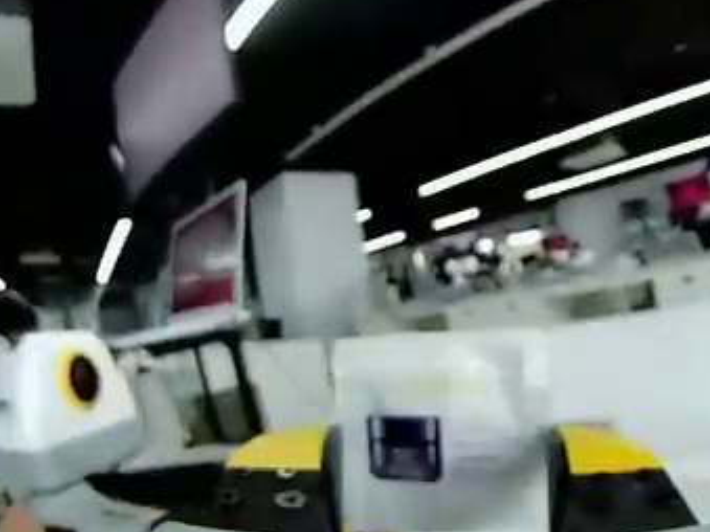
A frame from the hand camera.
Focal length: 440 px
the surface at (685, 380) camera distance = 40.8 centimeters
viewer distance to the surface at (600, 463) = 8.4 centimeters
the surface at (436, 382) or the surface at (124, 156) in front = The surface at (436, 382)
viewer distance to the surface at (677, 193) = 384.6 centimeters
depth to the surface at (78, 313) = 478.3 centimeters
